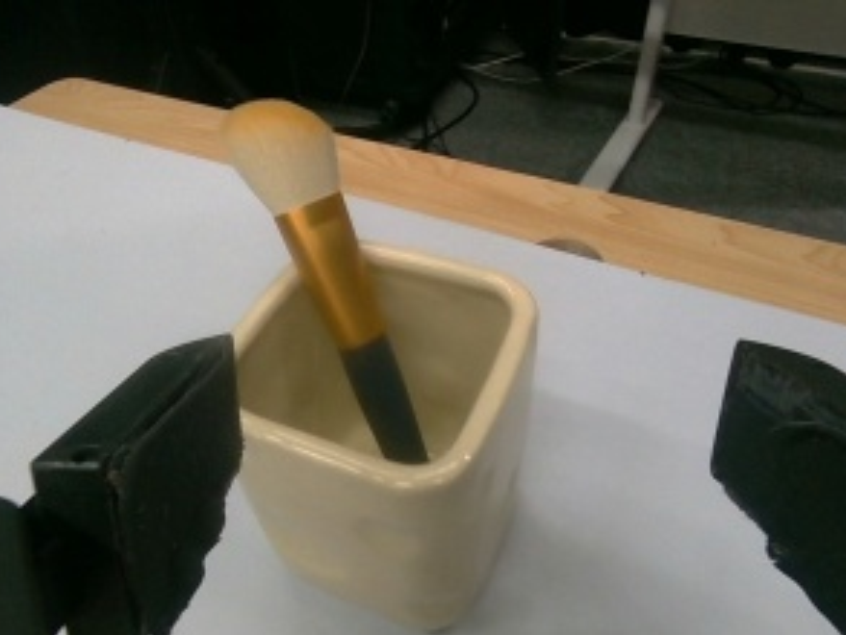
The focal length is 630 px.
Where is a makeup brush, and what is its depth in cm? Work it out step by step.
Location: (278, 137)
Opposite edges: (258, 102), (406, 386)
Span in pixels = sqrt((406 - 258)^2 + (386 - 102)^2) = 320 px
Actual span ≈ 9.6 cm
Distance from the camera = focal length * actual span / span in pixels = 630 * 9.6 / 320 = 18.9 cm
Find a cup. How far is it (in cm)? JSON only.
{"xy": [382, 526], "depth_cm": 16.3}
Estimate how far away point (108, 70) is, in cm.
135.0
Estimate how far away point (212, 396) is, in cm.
8.3
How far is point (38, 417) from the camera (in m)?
0.305
